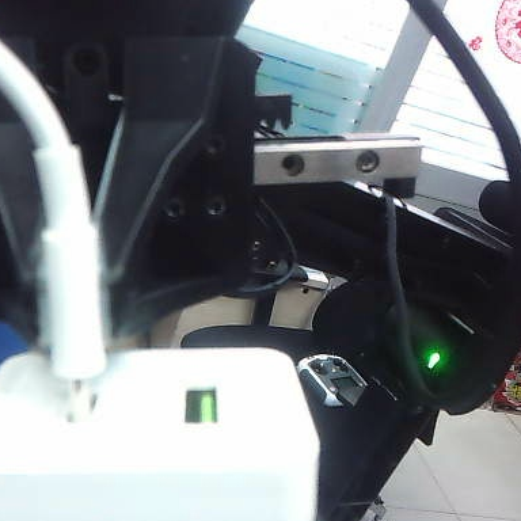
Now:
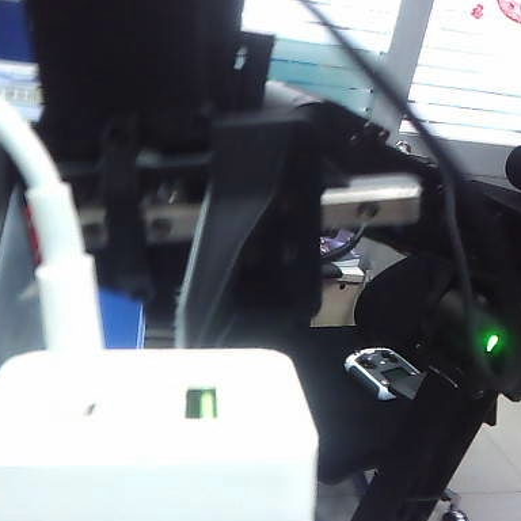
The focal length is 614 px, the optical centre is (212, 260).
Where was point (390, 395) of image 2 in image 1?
[337, 402]
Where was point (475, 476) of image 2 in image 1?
[402, 492]
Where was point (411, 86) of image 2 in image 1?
[401, 106]
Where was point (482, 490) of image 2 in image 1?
[406, 506]
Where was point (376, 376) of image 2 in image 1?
[325, 382]
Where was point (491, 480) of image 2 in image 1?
[417, 497]
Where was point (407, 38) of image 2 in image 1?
[404, 58]
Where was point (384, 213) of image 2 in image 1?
moved
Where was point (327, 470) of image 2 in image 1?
hidden
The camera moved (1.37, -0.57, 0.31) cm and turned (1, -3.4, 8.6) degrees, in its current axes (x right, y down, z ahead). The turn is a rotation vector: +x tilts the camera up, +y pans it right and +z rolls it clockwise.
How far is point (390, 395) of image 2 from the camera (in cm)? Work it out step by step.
Match in image 1: (337, 402)
Lens distortion: small
Corrected for the turn = (337, 402) rotated by (-1, 3.4, -8.6) degrees = (397, 392)
Shift in x = 397 − 390 = 7 px, too small to triangulate
Depth ≈ 147.1 cm
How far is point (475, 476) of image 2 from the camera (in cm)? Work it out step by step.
Match in image 1: (402, 492)
Lens distortion: small
Corrected for the turn = (402, 492) rotated by (-1, 3.4, -8.6) degrees = (479, 475)
Shift in x = 479 − 475 = 4 px, too small to triangulate
Depth ≈ 183.8 cm
